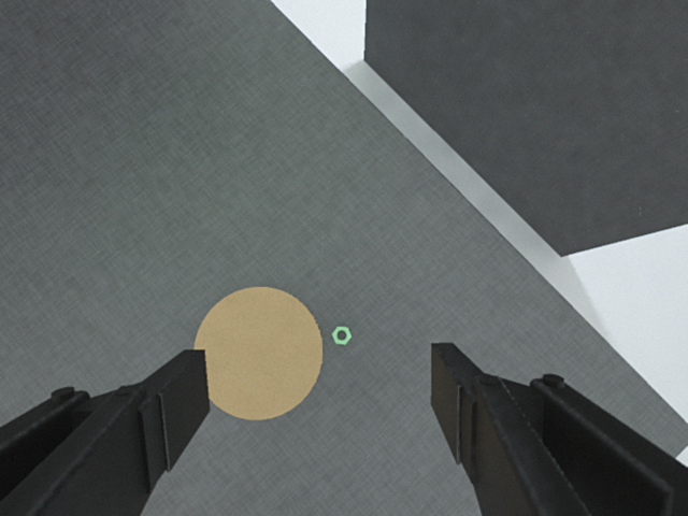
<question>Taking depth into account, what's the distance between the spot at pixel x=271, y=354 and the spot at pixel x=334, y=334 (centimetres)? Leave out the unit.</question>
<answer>5.2</answer>
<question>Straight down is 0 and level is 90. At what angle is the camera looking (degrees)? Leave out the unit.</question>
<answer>8</answer>
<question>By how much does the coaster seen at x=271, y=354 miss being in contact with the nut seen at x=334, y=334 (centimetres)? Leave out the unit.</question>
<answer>0.9</answer>
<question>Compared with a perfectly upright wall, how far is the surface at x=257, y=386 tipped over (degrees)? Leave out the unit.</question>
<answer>90</answer>
